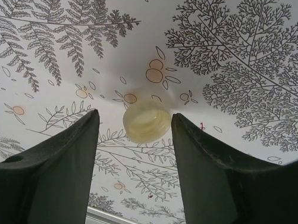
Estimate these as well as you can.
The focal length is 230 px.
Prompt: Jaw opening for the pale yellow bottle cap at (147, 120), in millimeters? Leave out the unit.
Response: 32

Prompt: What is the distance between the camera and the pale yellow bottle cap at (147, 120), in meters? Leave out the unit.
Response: 0.151

